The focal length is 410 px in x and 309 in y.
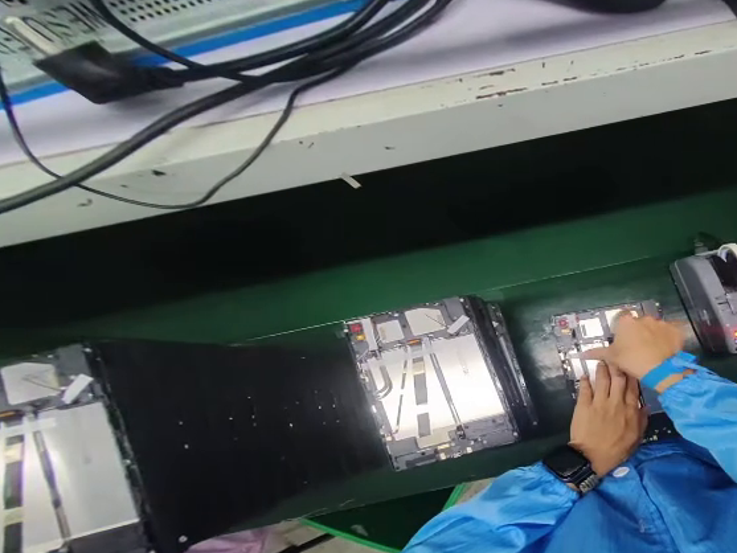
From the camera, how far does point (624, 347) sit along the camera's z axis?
374mm

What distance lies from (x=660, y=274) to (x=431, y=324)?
38.1cm

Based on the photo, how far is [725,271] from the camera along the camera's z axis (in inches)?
17.81

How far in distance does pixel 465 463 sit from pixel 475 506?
296 mm

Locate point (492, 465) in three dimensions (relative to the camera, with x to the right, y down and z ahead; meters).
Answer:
(0.161, 0.394, 0.620)

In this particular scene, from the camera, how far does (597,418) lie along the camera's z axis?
15.38 inches

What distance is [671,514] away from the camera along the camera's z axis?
22.1cm

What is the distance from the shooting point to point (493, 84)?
27.3 centimetres

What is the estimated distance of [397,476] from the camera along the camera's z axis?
2.103ft

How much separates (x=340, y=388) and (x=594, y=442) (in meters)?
0.447

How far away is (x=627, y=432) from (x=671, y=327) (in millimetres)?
165

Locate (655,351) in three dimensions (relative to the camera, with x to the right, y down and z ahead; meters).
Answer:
(0.261, 0.089, 0.343)

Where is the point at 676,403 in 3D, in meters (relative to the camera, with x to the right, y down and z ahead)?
(0.260, 0.150, 0.302)

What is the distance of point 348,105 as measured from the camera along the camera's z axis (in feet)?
1.022

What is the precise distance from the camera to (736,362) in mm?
451

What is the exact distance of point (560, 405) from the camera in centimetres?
58.3
